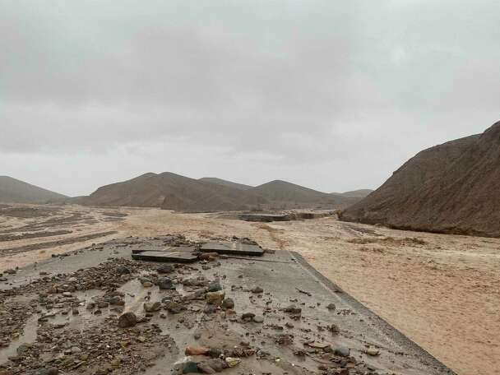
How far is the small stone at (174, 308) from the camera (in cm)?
584.0
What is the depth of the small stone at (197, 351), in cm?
420.3
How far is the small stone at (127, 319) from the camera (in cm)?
509.8
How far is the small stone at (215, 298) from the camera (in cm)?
634.4
